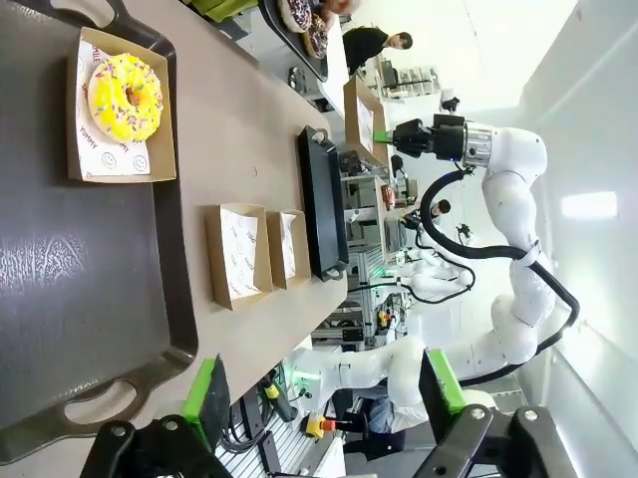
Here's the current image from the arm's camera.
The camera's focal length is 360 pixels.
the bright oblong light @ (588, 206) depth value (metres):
2.5
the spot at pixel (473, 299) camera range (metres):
4.1
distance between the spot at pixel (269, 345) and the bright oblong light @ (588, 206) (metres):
3.1
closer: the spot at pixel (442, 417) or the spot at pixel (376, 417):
spot at pixel (442, 417)
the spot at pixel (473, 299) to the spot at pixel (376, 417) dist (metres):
2.2
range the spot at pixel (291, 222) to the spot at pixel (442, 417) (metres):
0.7
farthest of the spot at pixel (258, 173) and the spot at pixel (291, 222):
spot at pixel (291, 222)
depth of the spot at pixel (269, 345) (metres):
0.6
